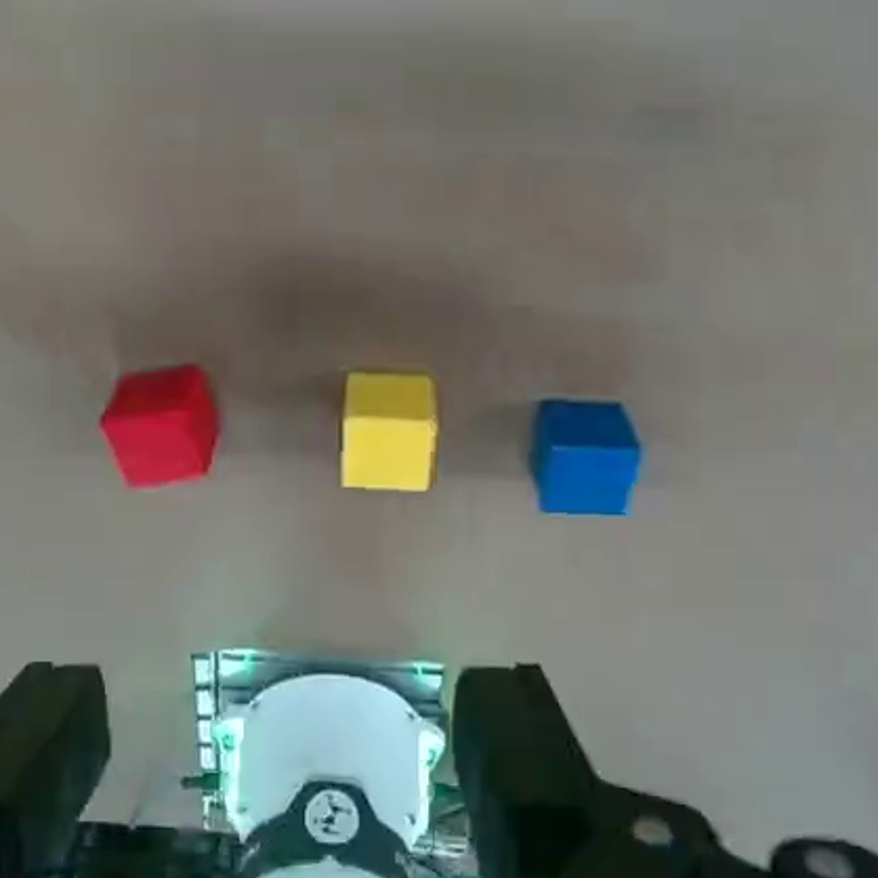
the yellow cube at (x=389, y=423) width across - 2.0in
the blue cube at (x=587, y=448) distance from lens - 17.6in
